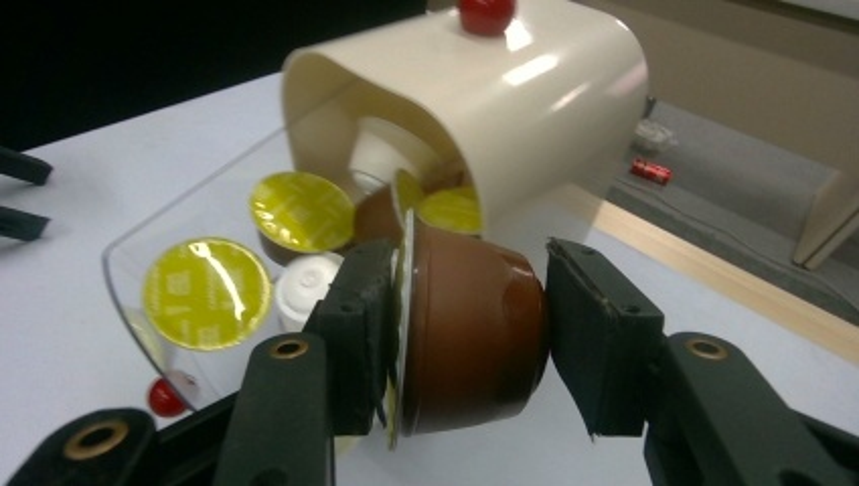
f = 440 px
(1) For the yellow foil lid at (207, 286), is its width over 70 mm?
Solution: No
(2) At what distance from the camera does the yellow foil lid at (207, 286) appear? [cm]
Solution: 18.5
